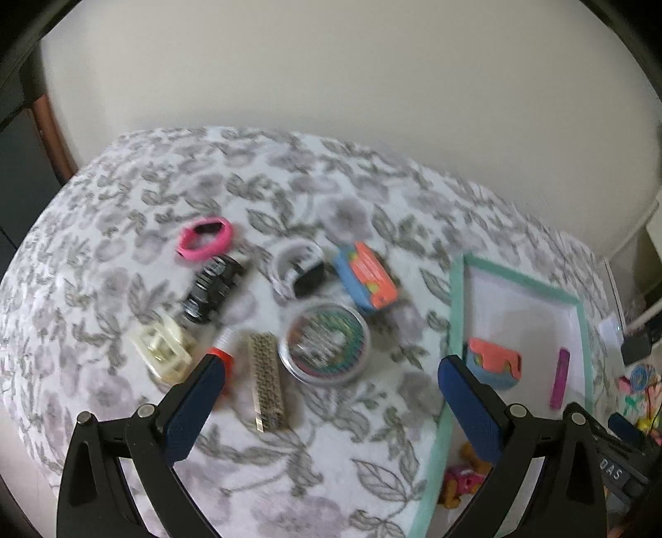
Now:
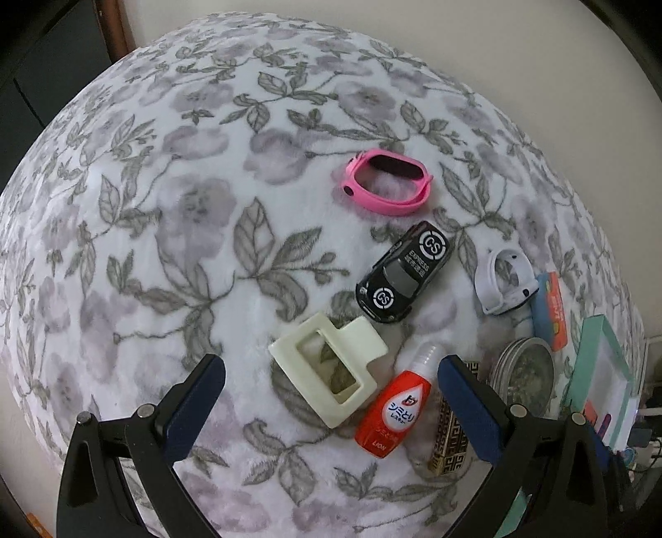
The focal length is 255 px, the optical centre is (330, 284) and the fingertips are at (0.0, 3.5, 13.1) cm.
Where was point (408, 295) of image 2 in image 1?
[205, 301]
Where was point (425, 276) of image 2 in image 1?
[214, 286]
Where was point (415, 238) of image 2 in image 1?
[204, 266]
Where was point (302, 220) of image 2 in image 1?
[159, 279]
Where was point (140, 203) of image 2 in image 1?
[86, 291]
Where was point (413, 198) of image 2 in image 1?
[218, 243]
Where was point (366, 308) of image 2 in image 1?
[186, 316]
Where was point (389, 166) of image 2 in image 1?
[208, 228]
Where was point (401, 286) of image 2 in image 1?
[201, 297]
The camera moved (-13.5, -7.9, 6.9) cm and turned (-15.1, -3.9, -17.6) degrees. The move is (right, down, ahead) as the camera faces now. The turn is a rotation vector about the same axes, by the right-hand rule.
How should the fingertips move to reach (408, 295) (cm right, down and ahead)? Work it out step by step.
Match in image 1: (205, 301)
Lens distortion: too large to triangulate
Estimated depth ≈ 14.1 cm
Right of the camera ≈ 4.5 cm
Down from the camera ≈ 0.6 cm
From the fingertips = (right, down, depth) - fingertips = (4.5, 0.6, 14.1) - (0.0, 3.5, 13.1) = (4.5, -2.9, 1.0) cm
Would the fingertips close on that exact spot? no
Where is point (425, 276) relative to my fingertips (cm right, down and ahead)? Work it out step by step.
Match in image 1: (214, 286)
Lens distortion: too large to triangulate
Estimated depth ≈ 13.7 cm
Right of the camera ≈ 5.4 cm
Down from the camera ≈ -0.5 cm
From the fingertips = (right, down, depth) - fingertips = (5.4, -0.5, 13.7) - (0.0, 3.5, 13.1) = (5.4, -4.0, 0.6) cm
Would the fingertips close on that exact spot? no
